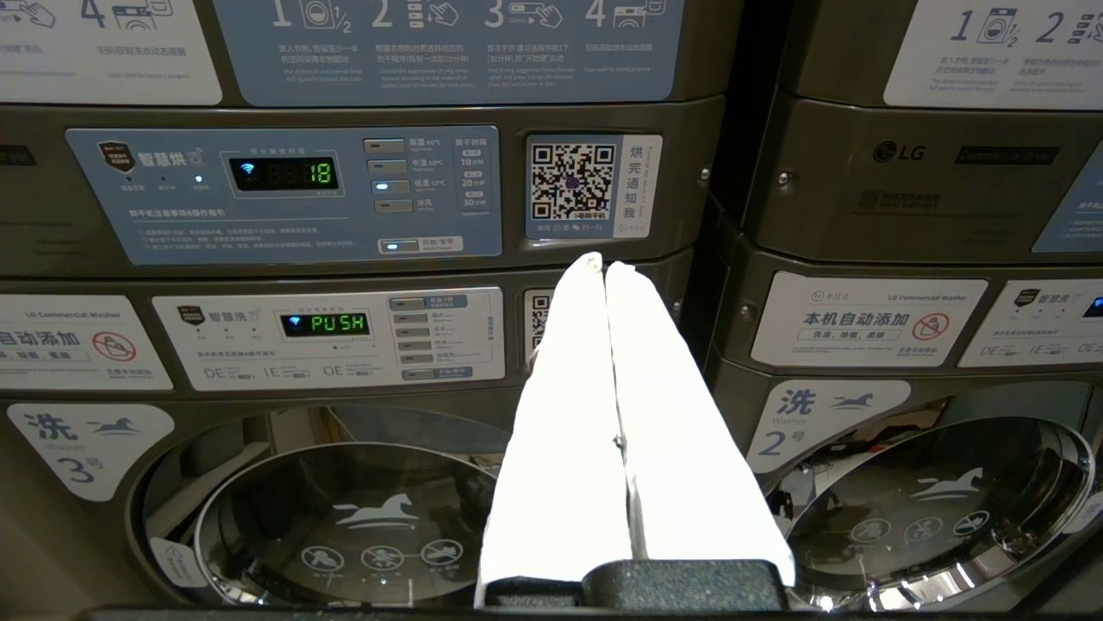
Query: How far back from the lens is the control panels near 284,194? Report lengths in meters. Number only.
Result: 0.393
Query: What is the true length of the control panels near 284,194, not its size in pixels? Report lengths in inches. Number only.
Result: 11.0
